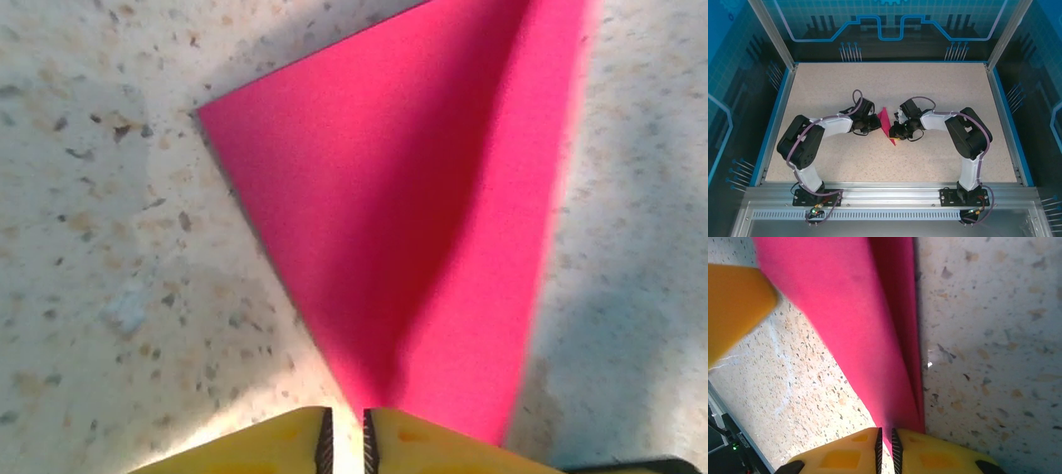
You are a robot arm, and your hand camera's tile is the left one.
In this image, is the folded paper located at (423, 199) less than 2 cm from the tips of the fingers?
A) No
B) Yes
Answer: A
